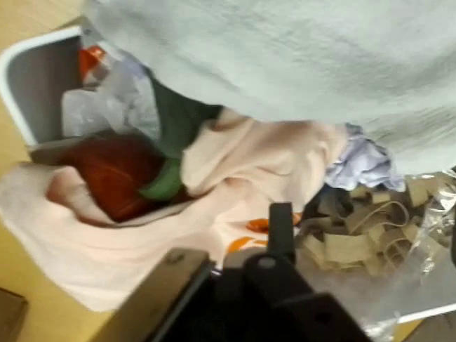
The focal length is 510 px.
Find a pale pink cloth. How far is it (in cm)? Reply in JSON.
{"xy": [149, 247], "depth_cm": 28.8}
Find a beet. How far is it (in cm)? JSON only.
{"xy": [119, 173], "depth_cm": 29.3}
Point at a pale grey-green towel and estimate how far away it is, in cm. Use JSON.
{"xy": [304, 26], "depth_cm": 25.3}
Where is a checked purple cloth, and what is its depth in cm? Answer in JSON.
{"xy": [365, 166], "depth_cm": 37.1}
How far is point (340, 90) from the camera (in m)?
0.278
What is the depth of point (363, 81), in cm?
28.0
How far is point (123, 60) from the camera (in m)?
0.305
